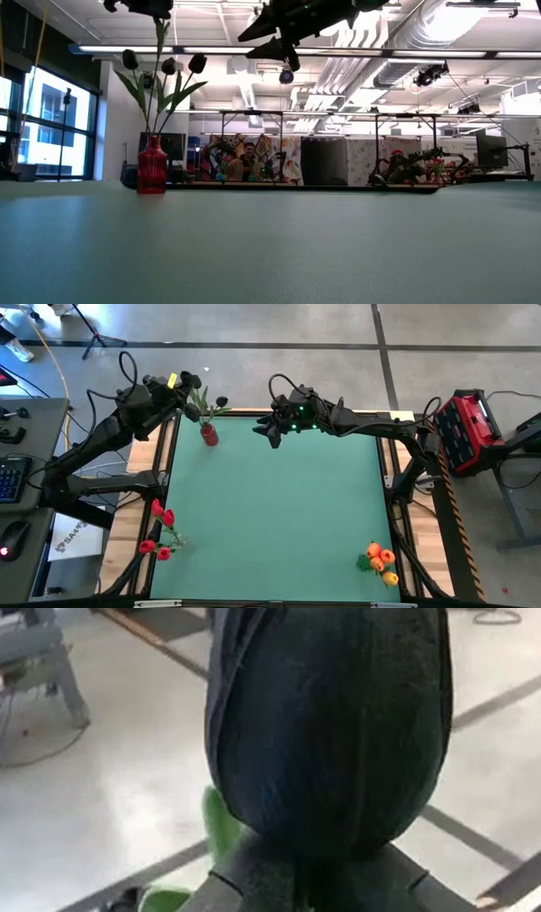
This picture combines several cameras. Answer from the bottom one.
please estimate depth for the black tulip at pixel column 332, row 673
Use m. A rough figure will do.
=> 0.08 m
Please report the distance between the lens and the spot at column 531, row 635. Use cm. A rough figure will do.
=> 330 cm
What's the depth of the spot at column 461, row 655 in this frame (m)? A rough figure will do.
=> 3.20 m
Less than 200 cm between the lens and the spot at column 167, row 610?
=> no
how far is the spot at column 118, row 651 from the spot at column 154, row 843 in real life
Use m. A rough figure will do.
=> 2.17 m
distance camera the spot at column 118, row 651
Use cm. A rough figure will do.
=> 394 cm
